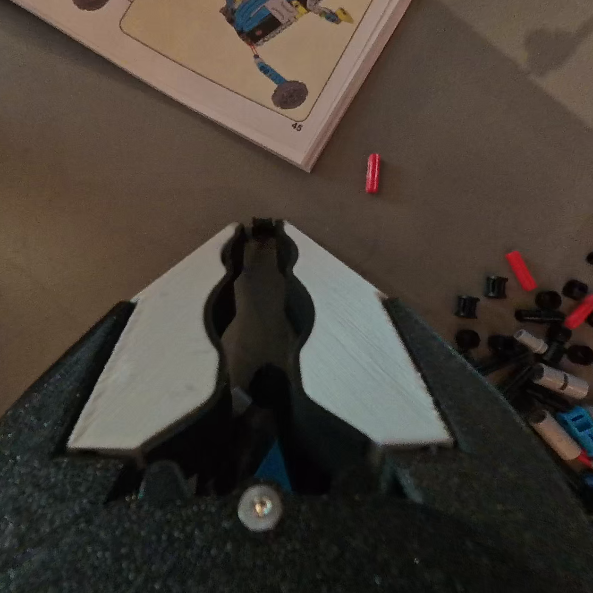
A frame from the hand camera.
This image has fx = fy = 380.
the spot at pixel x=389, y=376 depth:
7.9 cm
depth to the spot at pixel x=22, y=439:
6.3 cm
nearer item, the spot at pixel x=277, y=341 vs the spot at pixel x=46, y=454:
The spot at pixel x=46, y=454
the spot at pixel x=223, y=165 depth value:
15.4 cm
